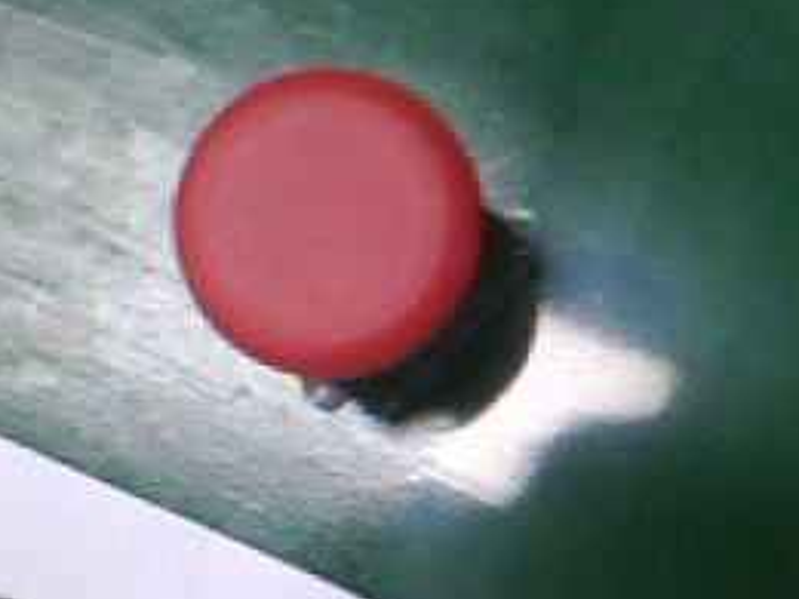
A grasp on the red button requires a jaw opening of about 3.8 centimeters.
